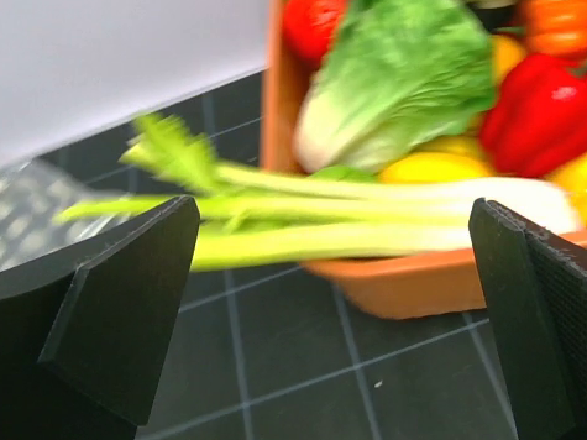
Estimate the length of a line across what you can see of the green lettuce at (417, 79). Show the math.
Real span ≈ 13.2 cm
Opposite edges: (314, 79), (492, 79)
Apparent span = 492 - 314 = 178 px
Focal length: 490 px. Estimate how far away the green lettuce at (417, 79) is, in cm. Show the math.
Depth = focal length * real span / apparent span = 490 * 13.2 / 178 = 36.3 cm
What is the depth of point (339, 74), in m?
0.359
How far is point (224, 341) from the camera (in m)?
0.456
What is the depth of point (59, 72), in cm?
60.6
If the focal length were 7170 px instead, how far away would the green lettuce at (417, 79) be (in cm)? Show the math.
Depth = focal length * real span / apparent span = 7170 * 13.2 / 178 = 531.7 cm
